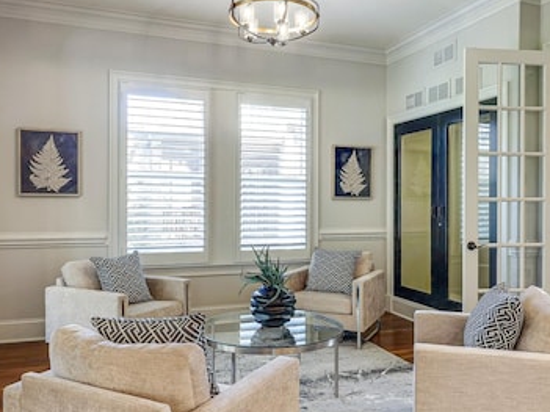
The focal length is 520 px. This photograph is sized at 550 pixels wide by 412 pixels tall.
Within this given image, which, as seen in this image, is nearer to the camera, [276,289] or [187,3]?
[276,289]

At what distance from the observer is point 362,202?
579 cm

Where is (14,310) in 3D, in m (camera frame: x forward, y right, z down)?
(4.63, -2.25, 0.92)

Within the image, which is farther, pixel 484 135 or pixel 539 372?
pixel 484 135

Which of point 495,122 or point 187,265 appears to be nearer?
point 495,122

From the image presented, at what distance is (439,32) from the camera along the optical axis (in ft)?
16.2

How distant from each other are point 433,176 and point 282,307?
2589mm

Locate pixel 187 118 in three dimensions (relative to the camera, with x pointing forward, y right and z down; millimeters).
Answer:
(5129, -844, -850)

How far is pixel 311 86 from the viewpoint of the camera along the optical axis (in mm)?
5567

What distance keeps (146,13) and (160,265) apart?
2332 millimetres

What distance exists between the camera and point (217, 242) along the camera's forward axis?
5.21m

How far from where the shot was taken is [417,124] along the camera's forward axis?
536cm

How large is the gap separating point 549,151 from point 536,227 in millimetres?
594

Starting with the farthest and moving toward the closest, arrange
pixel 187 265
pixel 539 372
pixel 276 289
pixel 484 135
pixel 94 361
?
1. pixel 187 265
2. pixel 484 135
3. pixel 276 289
4. pixel 539 372
5. pixel 94 361

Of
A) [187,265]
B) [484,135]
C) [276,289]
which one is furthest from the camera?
[187,265]

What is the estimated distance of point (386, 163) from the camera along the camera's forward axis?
586 cm

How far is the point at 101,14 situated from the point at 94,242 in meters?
2.05

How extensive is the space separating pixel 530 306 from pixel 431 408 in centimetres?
70

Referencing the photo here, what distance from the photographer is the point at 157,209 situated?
198 inches

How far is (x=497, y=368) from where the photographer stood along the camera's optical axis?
2164 mm

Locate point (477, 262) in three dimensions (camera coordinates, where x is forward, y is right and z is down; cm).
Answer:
(375, 149, 42)

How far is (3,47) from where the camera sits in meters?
4.61

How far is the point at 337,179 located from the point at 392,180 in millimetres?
638
